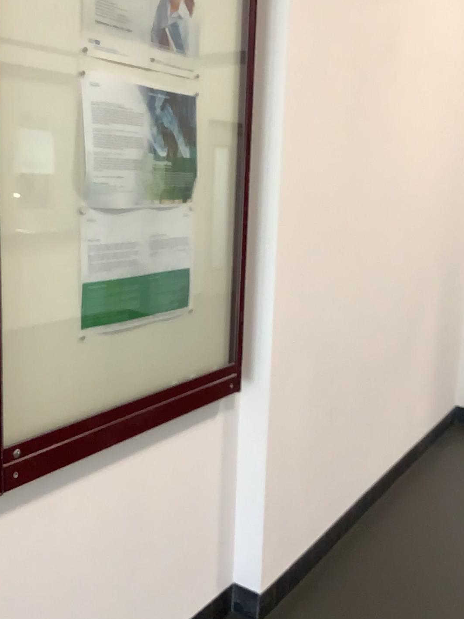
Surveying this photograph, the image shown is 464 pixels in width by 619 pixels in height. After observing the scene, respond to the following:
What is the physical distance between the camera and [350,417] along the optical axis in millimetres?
2894

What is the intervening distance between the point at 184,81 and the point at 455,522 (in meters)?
2.23

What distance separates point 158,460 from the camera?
77.4 inches

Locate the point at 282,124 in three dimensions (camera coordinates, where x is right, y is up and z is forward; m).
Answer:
(0.15, 0.55, 2.08)

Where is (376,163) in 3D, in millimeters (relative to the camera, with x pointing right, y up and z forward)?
(570, 576, 2766)

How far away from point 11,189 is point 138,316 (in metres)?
0.51

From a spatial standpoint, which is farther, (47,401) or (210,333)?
(210,333)

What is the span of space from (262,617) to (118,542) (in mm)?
744

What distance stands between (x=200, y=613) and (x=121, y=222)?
4.33ft

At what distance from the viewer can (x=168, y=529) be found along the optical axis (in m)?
2.06

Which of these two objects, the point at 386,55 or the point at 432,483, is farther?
the point at 432,483

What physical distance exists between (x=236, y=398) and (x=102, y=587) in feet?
2.27

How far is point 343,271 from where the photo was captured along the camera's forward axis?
8.63 feet

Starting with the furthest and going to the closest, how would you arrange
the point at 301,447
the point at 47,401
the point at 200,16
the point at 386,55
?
the point at 386,55 > the point at 301,447 > the point at 200,16 > the point at 47,401

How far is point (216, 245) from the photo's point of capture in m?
2.02

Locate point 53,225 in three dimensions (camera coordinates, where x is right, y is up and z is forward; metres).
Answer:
(-0.38, 0.18, 1.50)

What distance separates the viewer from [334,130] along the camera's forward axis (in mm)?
2386

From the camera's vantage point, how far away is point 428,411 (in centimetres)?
389

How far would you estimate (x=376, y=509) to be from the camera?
312 cm

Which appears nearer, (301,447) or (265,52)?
(265,52)

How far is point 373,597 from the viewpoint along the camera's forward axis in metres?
2.50

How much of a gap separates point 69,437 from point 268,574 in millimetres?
1142

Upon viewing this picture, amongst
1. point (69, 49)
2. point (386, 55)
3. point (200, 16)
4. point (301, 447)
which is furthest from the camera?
point (386, 55)
